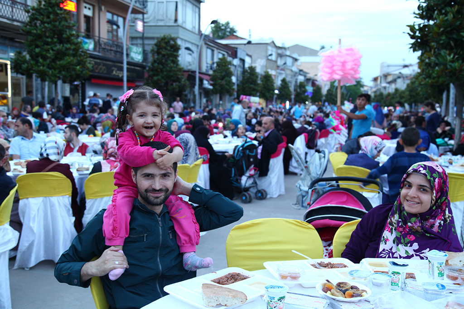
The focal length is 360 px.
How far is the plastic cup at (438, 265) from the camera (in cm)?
199.9
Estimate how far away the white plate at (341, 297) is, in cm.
169.8
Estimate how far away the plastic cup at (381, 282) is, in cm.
183.7
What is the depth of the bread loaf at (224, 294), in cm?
168.3
